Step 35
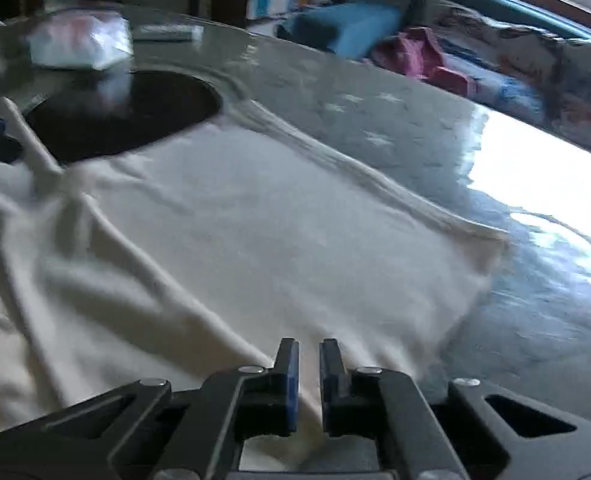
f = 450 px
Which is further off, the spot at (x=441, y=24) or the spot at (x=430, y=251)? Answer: spot at (x=441, y=24)
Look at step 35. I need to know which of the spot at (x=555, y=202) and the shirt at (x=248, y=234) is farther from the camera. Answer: spot at (x=555, y=202)
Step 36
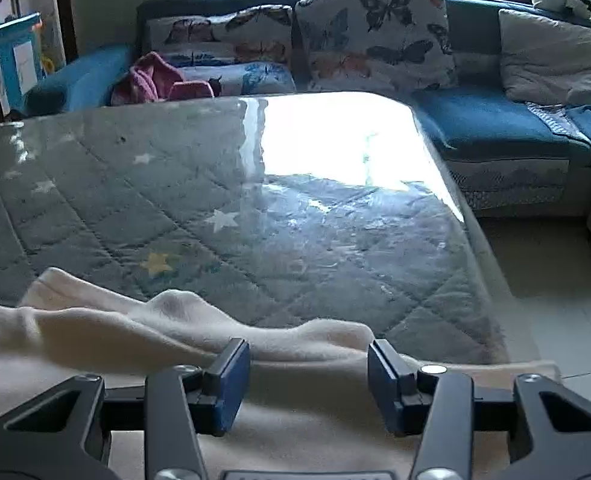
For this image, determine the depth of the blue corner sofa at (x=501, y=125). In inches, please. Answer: 53.1
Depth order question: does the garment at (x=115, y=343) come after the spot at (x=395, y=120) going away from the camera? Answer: no
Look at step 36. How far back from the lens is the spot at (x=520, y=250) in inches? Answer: 53.8
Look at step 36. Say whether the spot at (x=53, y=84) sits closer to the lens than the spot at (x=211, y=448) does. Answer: no
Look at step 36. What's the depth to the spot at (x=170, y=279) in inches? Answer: 10.4
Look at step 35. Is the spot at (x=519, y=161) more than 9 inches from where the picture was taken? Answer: yes
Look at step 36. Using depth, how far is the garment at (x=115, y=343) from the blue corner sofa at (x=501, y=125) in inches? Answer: 57.3
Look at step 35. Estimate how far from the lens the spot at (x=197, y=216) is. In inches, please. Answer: 12.0
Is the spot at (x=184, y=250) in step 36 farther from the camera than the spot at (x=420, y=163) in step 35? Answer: no
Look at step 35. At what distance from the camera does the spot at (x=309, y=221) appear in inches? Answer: 12.3
